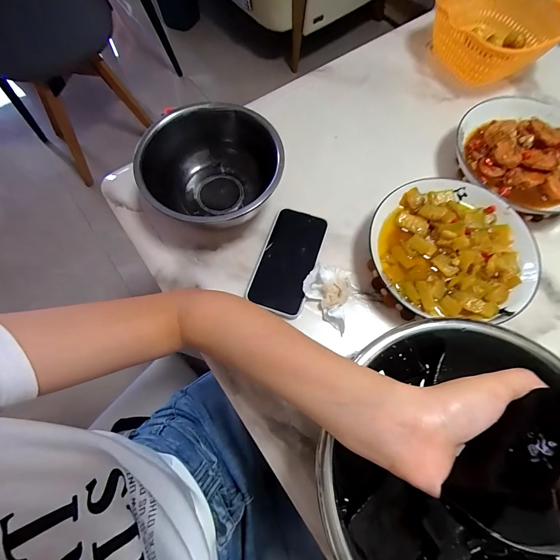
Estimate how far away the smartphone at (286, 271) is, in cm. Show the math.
Edges: (307, 214), (269, 310)
Physical size across the line of sight: about 13.6 cm
Size in pixels = sqrt((307 - 269)^2 + (310 - 214)^2) = 103 px
Focal length: about 300 px
Distance from the camera = focal length * physical size / size in pixels = 300 * 13.6 / 103 = 39.6 cm
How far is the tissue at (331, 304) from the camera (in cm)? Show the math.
Edges: (347, 271), (335, 328)
Physical size across the line of sight: about 7.2 cm
Size in pixels = sqrt((347 - 335)^2 + (328 - 271)^2) = 58 px
Distance from the camera = focal length * physical size / size in pixels = 300 * 7.2 / 58 = 37.2 cm
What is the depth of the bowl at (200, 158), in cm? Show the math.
Edges: (133, 165), (284, 165)
Physical size across the line of sight: about 20.5 cm
Size in pixels = 284 - 133 = 151 px
Distance from the camera = focal length * physical size / size in pixels = 300 * 20.5 / 151 = 40.7 cm
